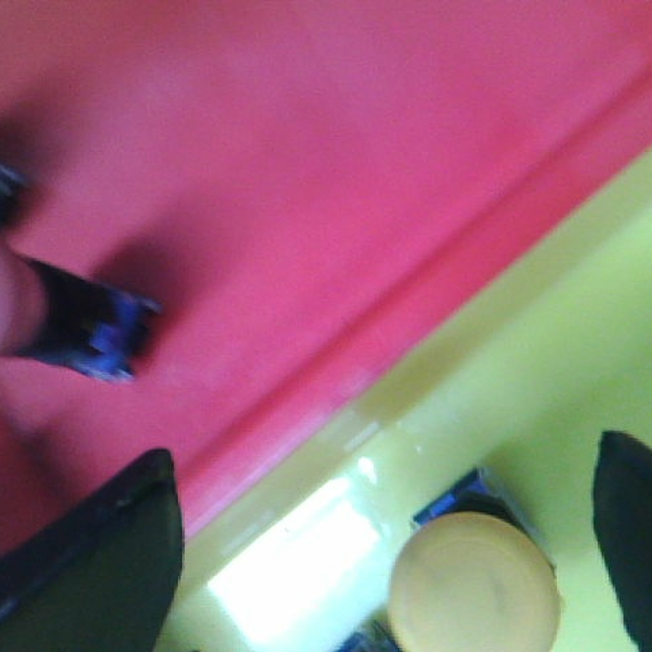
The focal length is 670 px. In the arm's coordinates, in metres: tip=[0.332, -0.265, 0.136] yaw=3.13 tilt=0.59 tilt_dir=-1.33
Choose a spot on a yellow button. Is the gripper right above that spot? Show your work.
Yellow button: pixel (473, 584)
Going straight down, the gripper lands at: (453, 474)
Error right in the picture ≈ 0.009 m
Error up in the picture ≈ -0.023 m
Picture right, in the arm's axes = (cos(yaw), sin(yaw)) = (cos(3.13), sin(3.13)) = (-1.000, 0.012)
Picture up, in the arm's axes = (-sin(yaw), cos(yaw)) = (-0.012, -1.000)
Move = error right × picture right + error up × picture up = 0.009 × (-1.000, 0.012) + (-0.023) × (-0.012, -1.000) = (-0.009, 0.023) m
Target = tip + move = (0.332, -0.265) + (-0.009, 0.023) = (0.323, -0.242) m
Length of the move = √((-0.009)² + 0.023²) = 0.025 m
Lined up (within 0.02 m)? 0.025 ≥ 0.02, so no
